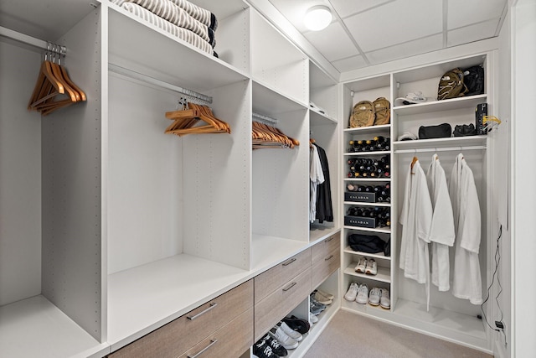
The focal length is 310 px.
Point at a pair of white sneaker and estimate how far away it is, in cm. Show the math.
Location: (286, 335)
Edge pixels: (272, 328), (297, 343)
Apparent span = sqrt((297 - 272)**2 + (343 - 328)**2) = 29 px
Actual span ~ 22.4 cm
Depth = focal length * actual span / apparent span = 310 * 22.4 / 29 = 239.4 cm
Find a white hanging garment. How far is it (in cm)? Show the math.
Location: (416, 227)
Edge pixels: (414, 162), (428, 304)
Apparent span = sqrt((428 - 414)**2 + (304 - 162)**2) = 143 px
Actual span ~ 125.1 cm
Depth = focal length * actual span / apparent span = 310 * 125.1 / 143 = 271.2 cm
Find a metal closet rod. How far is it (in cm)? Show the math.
Location: (158, 83)
Edge pixels: (108, 66), (211, 101)
Apparent span = sqrt((211 - 108)**2 + (101 - 66)**2) = 109 px
Actual span ~ 59.3 cm
Depth = focal length * actual span / apparent span = 310 * 59.3 / 109 = 168.7 cm
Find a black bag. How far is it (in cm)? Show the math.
Location: (366, 243)
Edge pixels: (348, 240), (384, 246)
Apparent span = sqrt((384 - 348)**2 + (246 - 240)**2) = 36 px
Actual span ~ 35.5 cm
Depth = focal length * actual span / apparent span = 310 * 35.5 / 36 = 305.7 cm
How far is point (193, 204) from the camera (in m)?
2.116
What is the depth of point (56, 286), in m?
1.457
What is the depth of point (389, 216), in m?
2.885
